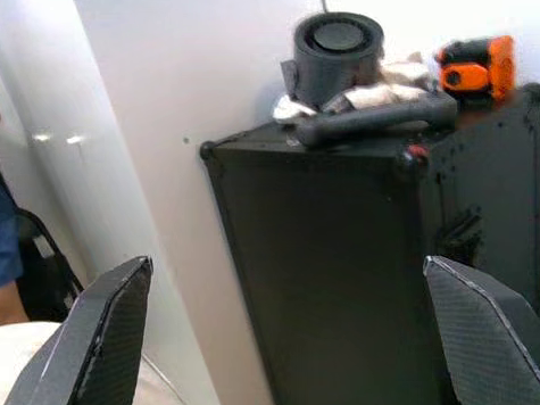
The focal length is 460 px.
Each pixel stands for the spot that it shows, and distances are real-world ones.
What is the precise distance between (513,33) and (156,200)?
662mm

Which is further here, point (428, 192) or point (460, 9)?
point (460, 9)

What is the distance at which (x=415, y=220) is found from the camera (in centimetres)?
54.1

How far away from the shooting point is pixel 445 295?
0.340 ft

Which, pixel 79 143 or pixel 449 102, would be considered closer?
pixel 449 102

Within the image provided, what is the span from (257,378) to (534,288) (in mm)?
623

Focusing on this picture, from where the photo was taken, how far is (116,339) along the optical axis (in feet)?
0.266

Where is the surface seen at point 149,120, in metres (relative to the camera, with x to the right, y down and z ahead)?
(-0.218, -0.149, 0.825)

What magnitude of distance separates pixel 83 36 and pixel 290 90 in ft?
1.190

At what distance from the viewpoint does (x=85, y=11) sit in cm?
72.8

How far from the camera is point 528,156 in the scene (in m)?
0.710

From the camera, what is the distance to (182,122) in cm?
86.0

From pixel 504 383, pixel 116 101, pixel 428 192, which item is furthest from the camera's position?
pixel 116 101

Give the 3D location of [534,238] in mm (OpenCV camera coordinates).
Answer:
(436, 59, 775)

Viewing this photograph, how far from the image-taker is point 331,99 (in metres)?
0.759

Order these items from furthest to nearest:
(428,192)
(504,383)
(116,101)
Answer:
(116,101) > (428,192) > (504,383)

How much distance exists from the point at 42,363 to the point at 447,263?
0.285 ft

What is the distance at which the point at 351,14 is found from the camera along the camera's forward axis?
0.778m

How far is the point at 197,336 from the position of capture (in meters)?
0.965

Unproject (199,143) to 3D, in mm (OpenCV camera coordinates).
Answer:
(-137, -113, 888)

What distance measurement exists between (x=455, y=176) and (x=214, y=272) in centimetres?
55.0

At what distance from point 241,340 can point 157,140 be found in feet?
1.609
